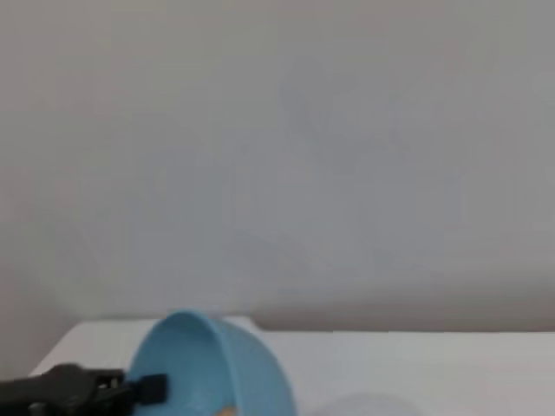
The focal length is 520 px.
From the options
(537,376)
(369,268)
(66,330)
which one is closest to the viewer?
(537,376)

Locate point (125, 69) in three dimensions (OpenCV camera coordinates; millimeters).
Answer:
(-154, -136, 515)

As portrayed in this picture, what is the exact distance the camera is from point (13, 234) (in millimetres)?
728

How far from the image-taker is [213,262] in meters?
0.640

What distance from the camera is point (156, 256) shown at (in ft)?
2.163

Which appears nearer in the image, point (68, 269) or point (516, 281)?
point (516, 281)

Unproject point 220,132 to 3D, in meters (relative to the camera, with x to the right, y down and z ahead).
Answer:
(-0.063, -0.078, 0.527)

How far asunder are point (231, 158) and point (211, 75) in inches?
3.45

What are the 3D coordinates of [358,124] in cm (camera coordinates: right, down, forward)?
(6.8, -7.7, 47.7)

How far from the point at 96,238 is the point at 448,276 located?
429 millimetres

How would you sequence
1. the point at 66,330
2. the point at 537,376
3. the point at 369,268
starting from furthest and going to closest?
the point at 66,330 → the point at 369,268 → the point at 537,376

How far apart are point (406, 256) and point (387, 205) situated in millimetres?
66

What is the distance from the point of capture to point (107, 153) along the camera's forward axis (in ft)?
1.894

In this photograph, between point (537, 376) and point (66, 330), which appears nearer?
point (537, 376)

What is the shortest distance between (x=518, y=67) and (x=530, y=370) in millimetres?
236

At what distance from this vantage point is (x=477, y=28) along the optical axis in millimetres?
401

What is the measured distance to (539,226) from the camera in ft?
1.597

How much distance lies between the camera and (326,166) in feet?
1.684

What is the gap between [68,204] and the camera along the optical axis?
64.9cm

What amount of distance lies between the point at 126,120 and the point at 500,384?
1.392 ft

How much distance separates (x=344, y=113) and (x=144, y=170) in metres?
0.240

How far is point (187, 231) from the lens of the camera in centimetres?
62.3
